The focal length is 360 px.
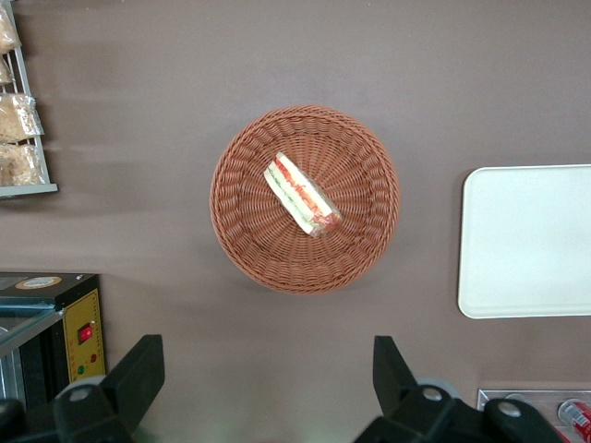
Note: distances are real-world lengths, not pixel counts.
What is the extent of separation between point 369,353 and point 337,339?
6.6 cm

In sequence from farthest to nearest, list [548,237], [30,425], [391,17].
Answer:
1. [548,237]
2. [391,17]
3. [30,425]

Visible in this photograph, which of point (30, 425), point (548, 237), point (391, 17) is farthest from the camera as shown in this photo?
point (548, 237)

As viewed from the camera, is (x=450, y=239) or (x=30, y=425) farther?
(x=450, y=239)

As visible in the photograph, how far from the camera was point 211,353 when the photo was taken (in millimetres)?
661

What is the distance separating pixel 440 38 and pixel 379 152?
21.6 centimetres

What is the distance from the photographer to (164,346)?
2.165 feet

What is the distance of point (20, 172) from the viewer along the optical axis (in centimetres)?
58.9

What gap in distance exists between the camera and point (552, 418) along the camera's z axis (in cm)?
67.5

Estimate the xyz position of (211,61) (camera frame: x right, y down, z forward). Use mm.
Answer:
(-139, -266, 574)

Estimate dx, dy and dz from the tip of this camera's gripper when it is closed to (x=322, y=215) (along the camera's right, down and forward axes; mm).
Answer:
(45, -67, 321)

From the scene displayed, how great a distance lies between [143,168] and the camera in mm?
604

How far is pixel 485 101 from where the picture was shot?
0.580 meters

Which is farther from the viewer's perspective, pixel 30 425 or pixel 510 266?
pixel 510 266

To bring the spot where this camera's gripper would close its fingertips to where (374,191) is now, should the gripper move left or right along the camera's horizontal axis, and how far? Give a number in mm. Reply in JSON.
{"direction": "right", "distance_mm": 136}

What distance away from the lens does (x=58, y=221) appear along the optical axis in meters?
0.622

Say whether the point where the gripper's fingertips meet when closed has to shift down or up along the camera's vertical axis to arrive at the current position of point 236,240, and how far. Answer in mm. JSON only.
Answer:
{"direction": "up", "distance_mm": 29}

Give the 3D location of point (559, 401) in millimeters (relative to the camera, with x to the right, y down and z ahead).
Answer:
(488, 329, 667)

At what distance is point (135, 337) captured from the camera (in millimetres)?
657

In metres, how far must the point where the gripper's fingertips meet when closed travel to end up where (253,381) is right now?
0.564

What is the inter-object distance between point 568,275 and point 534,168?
0.203 metres

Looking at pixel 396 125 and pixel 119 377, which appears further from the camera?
pixel 396 125

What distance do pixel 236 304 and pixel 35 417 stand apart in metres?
0.550

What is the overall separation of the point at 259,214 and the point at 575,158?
535 millimetres

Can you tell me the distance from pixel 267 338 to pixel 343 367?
151 millimetres

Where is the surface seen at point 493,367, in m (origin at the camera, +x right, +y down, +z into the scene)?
(0.362, 0.262, 0.659)

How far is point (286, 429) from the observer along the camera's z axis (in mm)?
686
